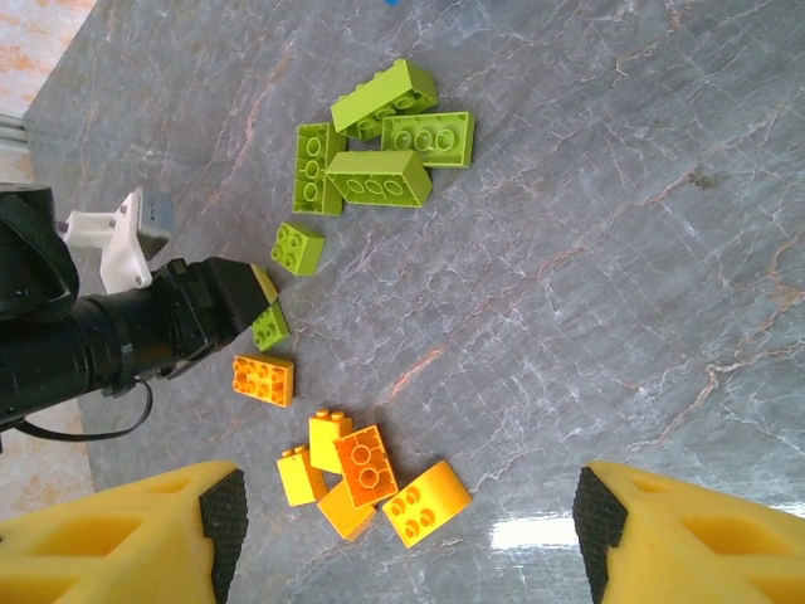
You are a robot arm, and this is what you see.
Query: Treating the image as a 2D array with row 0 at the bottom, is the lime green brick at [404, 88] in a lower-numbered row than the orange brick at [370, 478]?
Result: No
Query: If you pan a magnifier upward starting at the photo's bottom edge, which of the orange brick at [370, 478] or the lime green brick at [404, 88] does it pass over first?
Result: The orange brick
